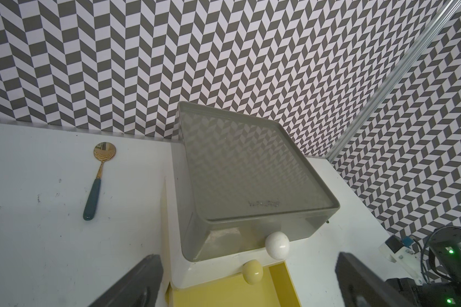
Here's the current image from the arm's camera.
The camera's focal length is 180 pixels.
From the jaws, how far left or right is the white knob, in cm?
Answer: right 4
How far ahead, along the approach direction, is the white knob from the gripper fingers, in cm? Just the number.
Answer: 8
